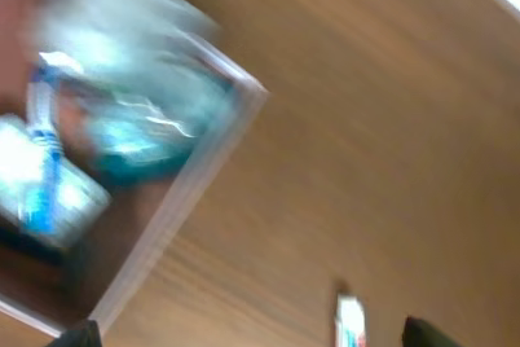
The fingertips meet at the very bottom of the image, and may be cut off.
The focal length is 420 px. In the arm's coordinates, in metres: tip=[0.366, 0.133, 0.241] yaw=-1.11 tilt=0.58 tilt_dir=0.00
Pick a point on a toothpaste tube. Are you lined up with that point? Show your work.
Toothpaste tube: pixel (351, 332)
Spot straight below the gripper: (154, 257)
Gap right in the picture ≈ 0.164 m
Gap up in the picture ≈ -0.063 m
Picture right, in the arm's axes = (cos(yaw), sin(yaw)) = (cos(-1.11), sin(-1.11)) = (0.445, -0.896)
Picture up, in the arm's axes = (-sin(yaw), cos(yaw)) = (0.896, 0.445)
Move = gap right * picture right + gap up * picture up = 0.164 * (0.445, -0.896) + (-0.063) * (0.896, 0.445) = (0.017, -0.175) m
New position = tip + move = (0.366, 0.133) + (0.017, -0.175) = (0.383, -0.042) m
Distance to move = sqrt(0.017^2 + (-0.175)^2) = 0.176 m
Lined up (within 0.02 m)? 0.176 >= 0.02, so no
